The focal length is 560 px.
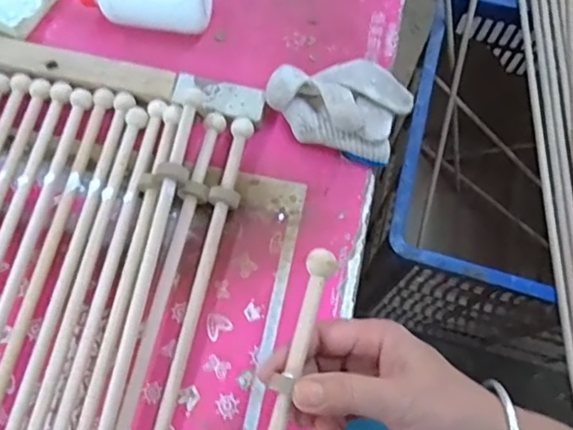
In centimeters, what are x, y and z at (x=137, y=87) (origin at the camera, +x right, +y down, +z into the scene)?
(-13.1, -11.2, 48.6)

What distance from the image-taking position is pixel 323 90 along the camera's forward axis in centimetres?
46.7

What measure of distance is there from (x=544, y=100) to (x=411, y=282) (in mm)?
322

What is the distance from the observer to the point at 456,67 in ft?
2.994

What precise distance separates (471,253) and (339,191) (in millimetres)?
765

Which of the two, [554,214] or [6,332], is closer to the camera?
[6,332]

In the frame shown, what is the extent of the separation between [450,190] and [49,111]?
0.859 m

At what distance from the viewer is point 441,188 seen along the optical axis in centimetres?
115.1

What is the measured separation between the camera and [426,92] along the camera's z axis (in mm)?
792

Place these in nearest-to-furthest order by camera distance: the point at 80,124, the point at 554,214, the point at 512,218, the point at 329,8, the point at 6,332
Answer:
the point at 6,332
the point at 80,124
the point at 329,8
the point at 554,214
the point at 512,218

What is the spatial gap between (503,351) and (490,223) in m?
0.248

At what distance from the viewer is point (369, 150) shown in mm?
463

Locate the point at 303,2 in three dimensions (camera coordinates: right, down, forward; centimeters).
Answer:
(1.7, -20.8, 54.1)

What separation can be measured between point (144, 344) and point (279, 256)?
124 mm

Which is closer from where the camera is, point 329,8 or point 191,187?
point 191,187

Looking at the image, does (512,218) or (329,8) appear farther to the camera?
(512,218)

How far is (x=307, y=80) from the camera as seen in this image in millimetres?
478

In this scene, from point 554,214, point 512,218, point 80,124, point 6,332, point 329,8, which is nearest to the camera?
point 6,332

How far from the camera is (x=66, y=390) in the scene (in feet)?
1.332

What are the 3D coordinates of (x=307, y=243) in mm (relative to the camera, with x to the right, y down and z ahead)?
(17, 23, 456)

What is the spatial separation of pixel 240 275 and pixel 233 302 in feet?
0.073

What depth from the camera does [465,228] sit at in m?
1.148

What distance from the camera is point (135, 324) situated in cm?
40.8
